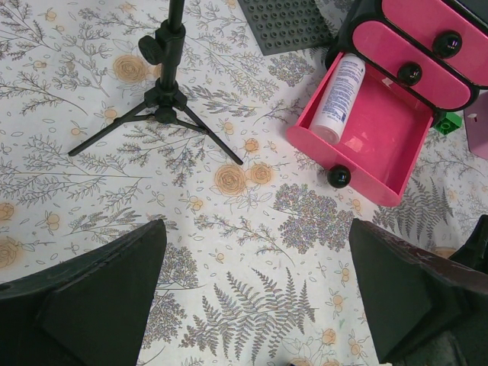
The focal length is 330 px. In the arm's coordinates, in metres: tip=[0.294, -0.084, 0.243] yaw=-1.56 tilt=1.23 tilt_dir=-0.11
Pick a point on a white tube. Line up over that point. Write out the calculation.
White tube: at (326, 125)
Going straight down, the gripper lands at: (188, 269)
Gap right in the picture ≈ 0.149 m
Gap up in the picture ≈ 0.175 m
Picture right, in the arm's axes = (cos(yaw), sin(yaw)) = (cos(-1.56), sin(-1.56)) = (0.011, -1.000)
Picture up, in the arm's axes = (-sin(yaw), cos(yaw)) = (1.000, 0.011)
Move = gap right × picture right + gap up × picture up = 0.149 × (0.011, -1.000) + 0.175 × (1.000, 0.011) = (0.177, -0.147) m
Goal = tip + move = (0.294, -0.084) + (0.177, -0.147) = (0.471, -0.231) m
Distance to move = √(0.177² + (-0.147)²) = 0.230 m
Lined up before moving (within 0.02 m)? 0.230 ≥ 0.02, so no
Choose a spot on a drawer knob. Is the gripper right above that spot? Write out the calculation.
Drawer knob: at (447, 42)
Going straight down, the gripper lands at: (188, 269)
Gap right in the picture ≈ 0.244 m
Gap up in the picture ≈ 0.241 m
Picture right, in the arm's axes = (cos(yaw), sin(yaw)) = (cos(-1.56), sin(-1.56)) = (0.011, -1.000)
Picture up, in the arm's axes = (-sin(yaw), cos(yaw)) = (1.000, 0.011)
Move = gap right × picture right + gap up × picture up = 0.244 × (0.011, -1.000) + 0.241 × (1.000, 0.011) = (0.244, -0.241) m
Goal = tip + move = (0.294, -0.084) + (0.244, -0.241) = (0.538, -0.325) m
Distance to move = √(0.244² + (-0.241)²) = 0.343 m
Lined up (within 0.02 m)? 0.343 ≥ 0.02, so no
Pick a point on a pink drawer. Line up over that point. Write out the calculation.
Pink drawer: at (378, 42)
Going straight down, the gripper lands at: (188, 269)
Gap right in the picture ≈ 0.204 m
Gap up in the picture ≈ 0.282 m
Picture right, in the arm's axes = (cos(yaw), sin(yaw)) = (cos(-1.56), sin(-1.56)) = (0.011, -1.000)
Picture up, in the arm's axes = (-sin(yaw), cos(yaw)) = (1.000, 0.011)
Move = gap right × picture right + gap up × picture up = 0.204 × (0.011, -1.000) + 0.282 × (1.000, 0.011) = (0.284, -0.201) m
Goal = tip + move = (0.294, -0.084) + (0.284, -0.201) = (0.578, -0.285) m
Distance to move = √(0.284² + (-0.201)²) = 0.348 m
Lined up before moving (within 0.02 m)? 0.348 ≥ 0.02, so no
